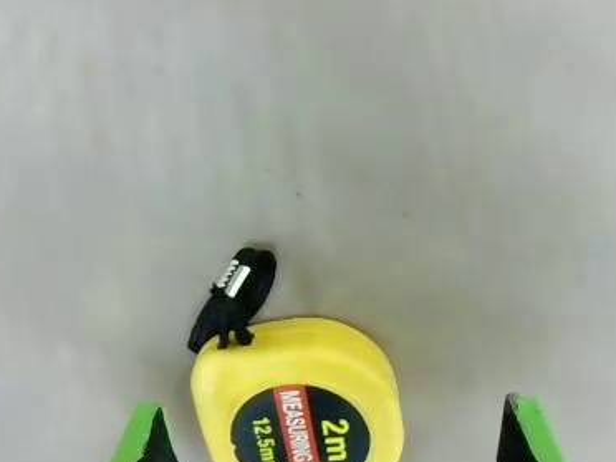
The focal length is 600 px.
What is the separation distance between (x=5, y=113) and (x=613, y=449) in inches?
9.52

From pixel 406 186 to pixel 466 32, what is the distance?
4.7cm

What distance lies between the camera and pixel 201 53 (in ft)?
0.56

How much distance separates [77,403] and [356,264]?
0.13 m

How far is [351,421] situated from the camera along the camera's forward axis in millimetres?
176

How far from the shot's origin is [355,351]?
0.17 metres

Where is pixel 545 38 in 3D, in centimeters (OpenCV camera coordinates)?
(6.4, -5.2, 15.0)

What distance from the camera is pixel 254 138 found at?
0.573 feet

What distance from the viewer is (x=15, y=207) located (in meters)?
0.20

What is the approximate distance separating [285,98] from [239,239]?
4.6cm

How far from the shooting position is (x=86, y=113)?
182 mm

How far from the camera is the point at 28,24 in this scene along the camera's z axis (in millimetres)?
176

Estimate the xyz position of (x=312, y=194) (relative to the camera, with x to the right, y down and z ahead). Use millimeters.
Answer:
(1, -11, 177)

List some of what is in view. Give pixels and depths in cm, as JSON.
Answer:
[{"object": "tape measure", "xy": [297, 418], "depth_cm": 17.7}]

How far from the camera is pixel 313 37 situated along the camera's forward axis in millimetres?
162
